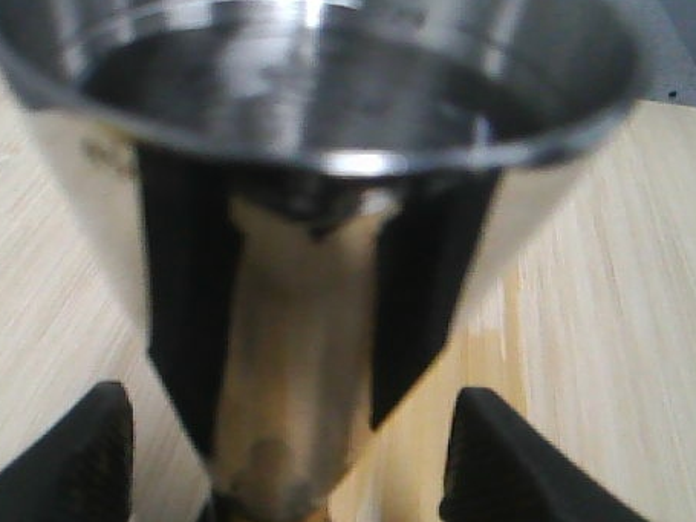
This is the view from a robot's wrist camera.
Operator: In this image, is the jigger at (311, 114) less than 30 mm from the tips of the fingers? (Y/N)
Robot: N
